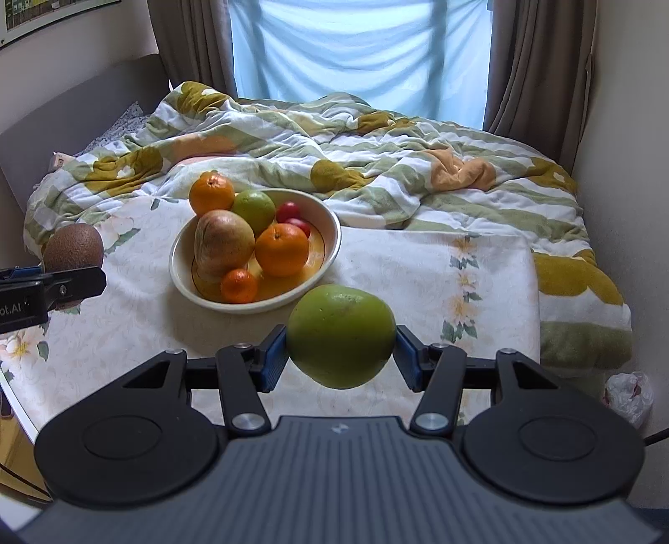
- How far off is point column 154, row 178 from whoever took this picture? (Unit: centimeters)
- It's roughly 92.5 centimeters from the lens.
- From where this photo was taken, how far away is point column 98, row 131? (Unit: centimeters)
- That's 105.1 centimeters.
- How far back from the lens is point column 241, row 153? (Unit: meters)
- The depth is 0.945 meters.
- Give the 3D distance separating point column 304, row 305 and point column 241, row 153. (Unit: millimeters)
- Just about 945 millimeters.
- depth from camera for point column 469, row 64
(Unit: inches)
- Maybe 44.4 inches.
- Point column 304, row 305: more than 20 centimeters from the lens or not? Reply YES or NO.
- NO.
